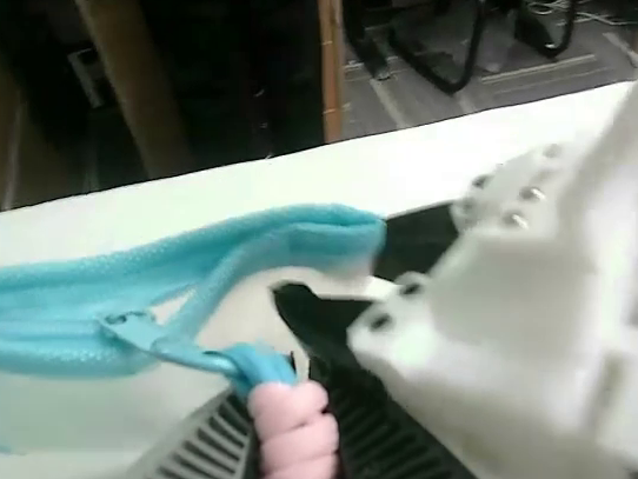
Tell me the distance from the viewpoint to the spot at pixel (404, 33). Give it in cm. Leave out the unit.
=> 209.7
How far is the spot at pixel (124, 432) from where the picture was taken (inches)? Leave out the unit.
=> 13.9
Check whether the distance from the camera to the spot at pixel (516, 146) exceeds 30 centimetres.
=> yes
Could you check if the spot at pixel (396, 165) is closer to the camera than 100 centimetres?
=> yes
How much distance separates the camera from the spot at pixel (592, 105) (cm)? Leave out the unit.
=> 57.3
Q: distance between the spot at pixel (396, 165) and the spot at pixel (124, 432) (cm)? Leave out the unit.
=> 33.5
